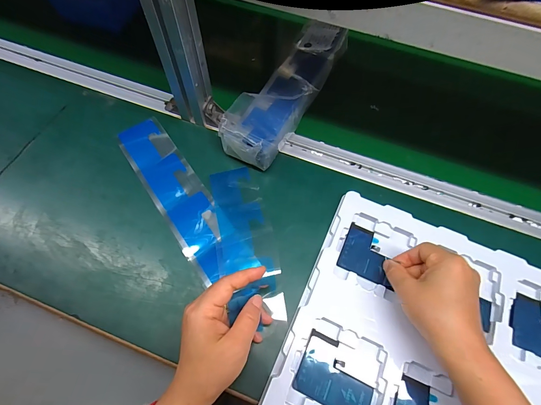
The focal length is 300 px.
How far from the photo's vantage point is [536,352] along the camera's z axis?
31.7cm

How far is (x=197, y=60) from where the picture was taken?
0.373m

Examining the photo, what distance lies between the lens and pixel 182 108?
0.433 m

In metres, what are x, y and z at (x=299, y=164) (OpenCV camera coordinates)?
(0.043, -0.056, 0.432)

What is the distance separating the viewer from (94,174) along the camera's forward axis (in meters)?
0.405

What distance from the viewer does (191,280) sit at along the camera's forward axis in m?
0.350

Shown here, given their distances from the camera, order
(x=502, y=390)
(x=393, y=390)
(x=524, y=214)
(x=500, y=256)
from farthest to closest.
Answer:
1. (x=524, y=214)
2. (x=500, y=256)
3. (x=393, y=390)
4. (x=502, y=390)

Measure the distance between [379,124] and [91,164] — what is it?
0.482 metres

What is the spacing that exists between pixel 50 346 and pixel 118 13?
108.9 cm

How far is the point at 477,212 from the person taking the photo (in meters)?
0.410

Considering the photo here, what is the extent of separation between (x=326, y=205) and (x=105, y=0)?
49.4 centimetres

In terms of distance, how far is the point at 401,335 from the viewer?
0.320 m

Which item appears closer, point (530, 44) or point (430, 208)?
point (530, 44)

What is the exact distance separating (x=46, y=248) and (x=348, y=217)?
373mm

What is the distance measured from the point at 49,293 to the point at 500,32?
524 millimetres

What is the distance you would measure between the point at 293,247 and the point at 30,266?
12.27 inches

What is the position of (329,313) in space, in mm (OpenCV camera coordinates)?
(65, 123, 328)

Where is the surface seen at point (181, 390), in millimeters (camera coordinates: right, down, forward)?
(-79, 167, 262)

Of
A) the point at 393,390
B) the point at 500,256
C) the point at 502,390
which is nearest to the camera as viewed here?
the point at 502,390

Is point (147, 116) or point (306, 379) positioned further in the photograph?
point (147, 116)

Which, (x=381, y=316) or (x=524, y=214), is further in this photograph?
(x=524, y=214)

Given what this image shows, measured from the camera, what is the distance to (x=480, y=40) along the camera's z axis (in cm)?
26.6

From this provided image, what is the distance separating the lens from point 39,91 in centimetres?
47.0
